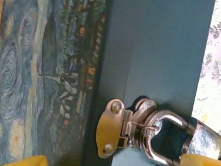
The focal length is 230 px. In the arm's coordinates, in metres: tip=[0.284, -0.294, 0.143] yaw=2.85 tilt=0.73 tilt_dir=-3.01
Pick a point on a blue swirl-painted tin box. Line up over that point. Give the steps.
Blue swirl-painted tin box: pixel (56, 69)
Spot straight below the gripper: (114, 164)
Gap right in the picture ≈ -0.010 m
Gap up in the picture ≈ 0.038 m
Picture right, in the arm's axes = (cos(yaw), sin(yaw)) = (cos(2.85), sin(2.85)) = (-0.958, 0.287)
Picture up, in the arm's axes = (-sin(yaw), cos(yaw)) = (-0.287, -0.958)
Move = gap right * picture right + gap up * picture up = -0.010 * (-0.958, 0.287) + 0.038 * (-0.287, -0.958) = (-0.001, -0.039) m
New position = tip + move = (0.284, -0.294) + (-0.001, -0.039) = (0.283, -0.333) m
Distance to move = sqrt((-0.001)^2 + (-0.039)^2) = 0.039 m
Lined up before moving (within 0.02 m)? 0.039 >= 0.02, so no
